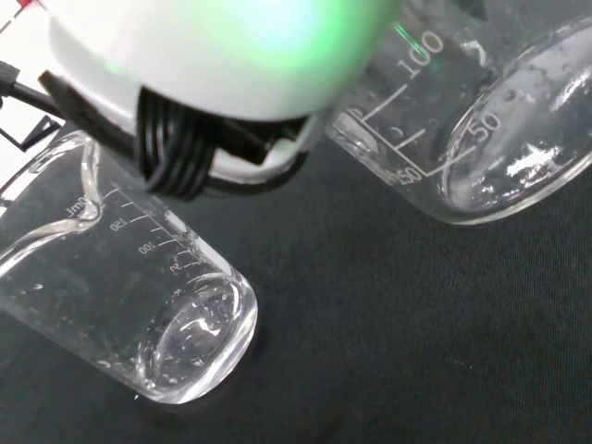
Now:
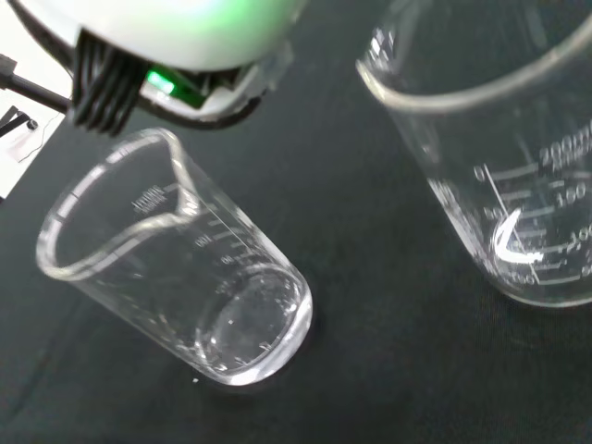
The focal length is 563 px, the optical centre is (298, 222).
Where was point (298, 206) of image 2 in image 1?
[257, 212]
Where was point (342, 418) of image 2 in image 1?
[273, 440]
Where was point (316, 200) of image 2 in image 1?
[275, 205]
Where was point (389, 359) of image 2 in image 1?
[326, 375]
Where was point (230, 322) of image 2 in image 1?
[173, 335]
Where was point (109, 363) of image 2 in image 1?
[63, 379]
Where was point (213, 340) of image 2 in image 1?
[152, 355]
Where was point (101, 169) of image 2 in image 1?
[31, 177]
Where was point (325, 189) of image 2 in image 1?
[284, 193]
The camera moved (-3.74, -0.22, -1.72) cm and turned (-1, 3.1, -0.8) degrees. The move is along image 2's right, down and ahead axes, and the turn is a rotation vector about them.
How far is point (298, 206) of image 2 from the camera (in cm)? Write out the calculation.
Match in image 1: (257, 212)
Lens distortion: small
With the camera's turn undone = (257, 212) rotated by (1, -3.1, 0.8) degrees = (226, 201)
Parallax in x = 226 - 298 = -72 px
Pixels from centre = 226 - 298 = -72 px
Depth = (focal length * move right - pixels from centre * move ahead) / parallax = (563 * (-3.74) - (-72) * (-1.72)) / (-72) = (-2105.62 - 123.84) / (-72) = -2229.46 / (-72) = 31.0 cm
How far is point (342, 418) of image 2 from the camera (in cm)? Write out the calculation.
Match in image 1: (273, 440)
Lens distortion: small
With the camera's turn undone = (273, 440) rotated by (1, -3.1, 0.8) degrees = (240, 429)
Parallax in x = 240 - 342 = -102 px
Pixels from centre = 240 - 298 = -58 px
Depth = (focal length * move right - pixels from centre * move ahead) / parallax = (563 * (-3.74) - (-58) * (-1.72)) / (-102) = (-2105.62 - 99.76) / (-102) = -2205.38 / (-102) = 21.6 cm
